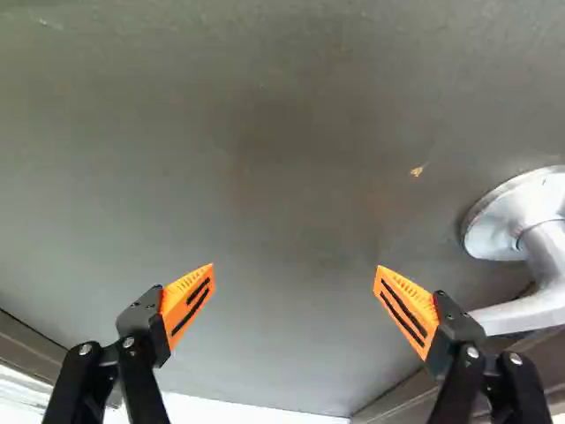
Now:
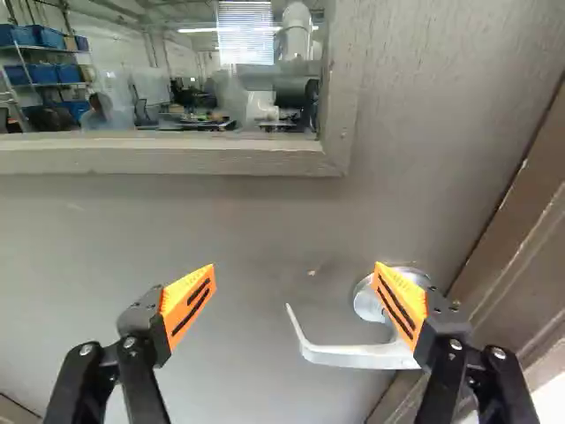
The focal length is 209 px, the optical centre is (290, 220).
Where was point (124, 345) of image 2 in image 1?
on the gripper
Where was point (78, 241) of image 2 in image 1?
[54, 104]
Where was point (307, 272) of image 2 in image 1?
[407, 171]
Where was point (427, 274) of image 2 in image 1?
out of view
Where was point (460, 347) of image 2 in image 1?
on the gripper
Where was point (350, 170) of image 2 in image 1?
out of view
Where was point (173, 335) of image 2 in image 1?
on the gripper
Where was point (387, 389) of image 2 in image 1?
hidden
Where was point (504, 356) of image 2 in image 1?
on the gripper
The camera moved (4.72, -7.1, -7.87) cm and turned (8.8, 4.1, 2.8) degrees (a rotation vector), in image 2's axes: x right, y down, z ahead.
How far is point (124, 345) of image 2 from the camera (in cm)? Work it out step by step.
In image 1: it moves with the camera, so can't triangulate
Estimated depth ≈ 9.7 cm
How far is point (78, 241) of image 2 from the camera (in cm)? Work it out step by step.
In image 1: (54, 104)
Lens distortion: too large to triangulate
Estimated depth ≈ 21.0 cm
